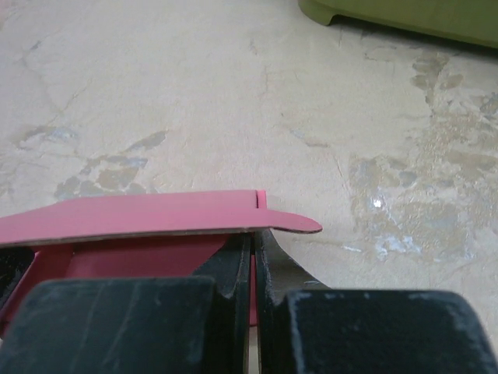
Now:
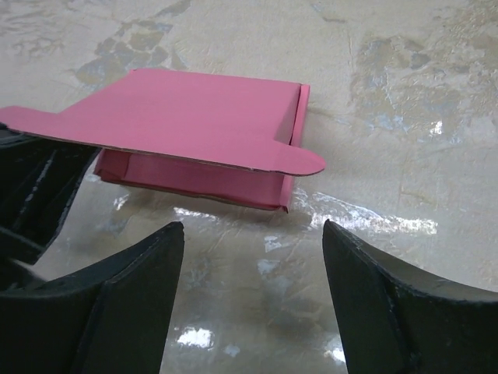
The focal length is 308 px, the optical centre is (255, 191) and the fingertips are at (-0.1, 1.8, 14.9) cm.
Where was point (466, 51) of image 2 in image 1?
[445, 166]
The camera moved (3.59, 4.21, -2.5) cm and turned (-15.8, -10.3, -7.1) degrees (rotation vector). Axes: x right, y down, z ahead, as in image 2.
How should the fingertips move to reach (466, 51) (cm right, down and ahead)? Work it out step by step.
In image 1: (445, 166)
Lens distortion: small
Without the rotation = (445, 166) rotated by (15.8, 10.3, 7.1) degrees = (555, 99)
Parallax in x = 555 − 466 = 89 px
Pixels from centre = 555 − 255 = 300 px
Depth = (focal length × move right − pixels from centre × move ahead) ÷ parallax = (308 × 3.59 − 300 × (-2.5)) ÷ 89 = (1105.72 − (-750)) ÷ 89 = 1855.72 ÷ 89 = 20.9 cm
Right of the camera ≈ 14.6 cm
Down from the camera ≈ -9.7 cm
Offset = (right, down, depth) − fingertips = (14.6, -9.7, 20.9) − (-0.1, 1.8, 14.9) = (14.7, -11.5, 6.0) cm
Is that point where the fingertips would close? no
